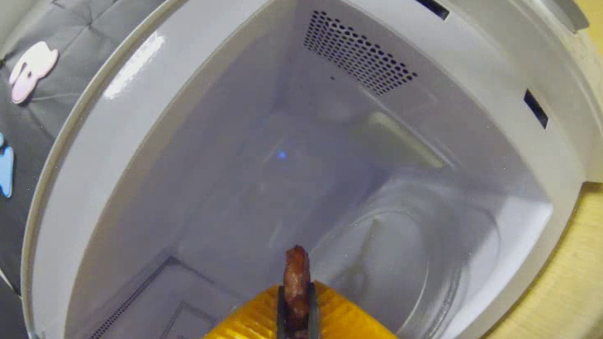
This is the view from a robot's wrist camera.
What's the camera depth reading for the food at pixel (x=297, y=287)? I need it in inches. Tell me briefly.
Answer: Along the camera's viewing axis, the food at pixel (x=297, y=287) is 4.8in out.
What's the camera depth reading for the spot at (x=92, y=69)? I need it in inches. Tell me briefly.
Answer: Along the camera's viewing axis, the spot at (x=92, y=69) is 19.9in out.
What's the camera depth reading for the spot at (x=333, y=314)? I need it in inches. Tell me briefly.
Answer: Along the camera's viewing axis, the spot at (x=333, y=314) is 4.0in out.
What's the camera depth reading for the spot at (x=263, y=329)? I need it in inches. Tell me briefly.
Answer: Along the camera's viewing axis, the spot at (x=263, y=329) is 3.5in out.
